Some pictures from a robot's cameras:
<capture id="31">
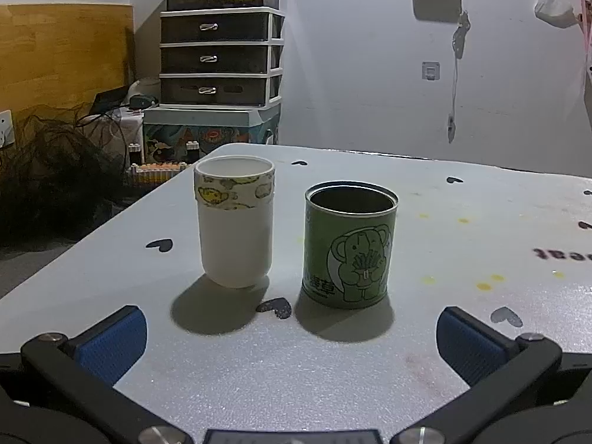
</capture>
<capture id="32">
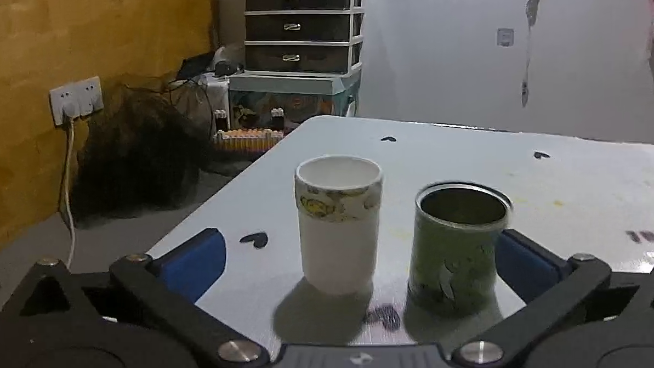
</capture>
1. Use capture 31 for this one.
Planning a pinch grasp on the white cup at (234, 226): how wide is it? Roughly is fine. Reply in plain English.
Roughly 59 mm.
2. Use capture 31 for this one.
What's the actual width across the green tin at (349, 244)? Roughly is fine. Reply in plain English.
It measures about 68 mm.
